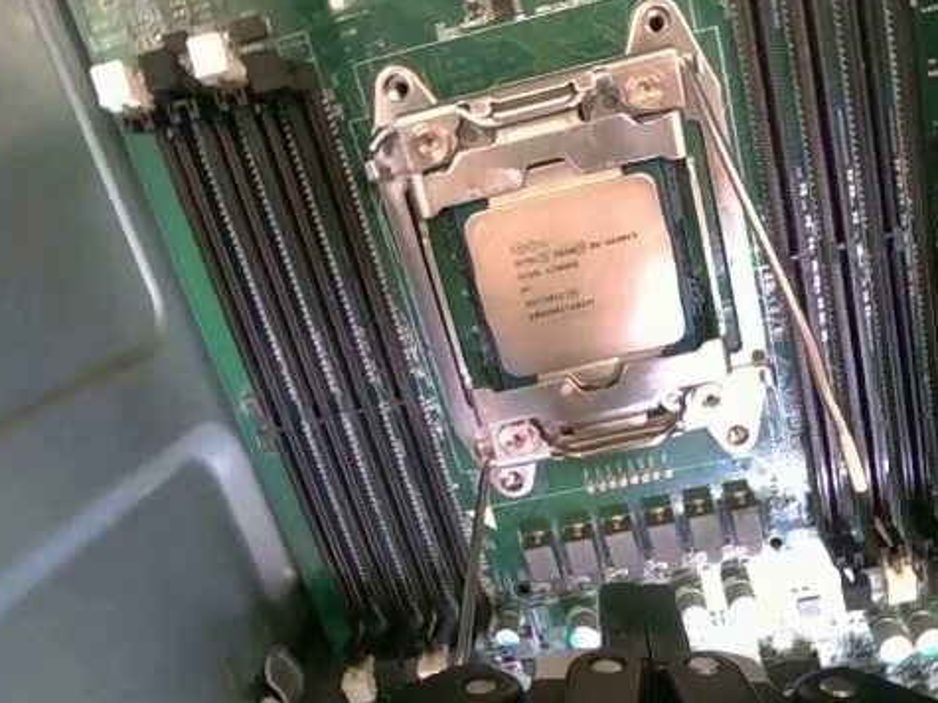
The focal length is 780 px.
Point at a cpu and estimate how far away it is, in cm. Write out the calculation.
Position in the image: (575, 275)
Opposite edges: (479, 294), (674, 252)
Size in the image = sqrt((674 - 479)^2 + (294 - 252)^2) = 199 px
Real size: about 4.4 cm
Depth = focal length * real size / size in the image = 780 * 4.4 / 199 = 17.2 cm
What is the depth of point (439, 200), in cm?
16.6
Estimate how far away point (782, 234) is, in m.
0.171
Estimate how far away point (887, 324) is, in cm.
17.6
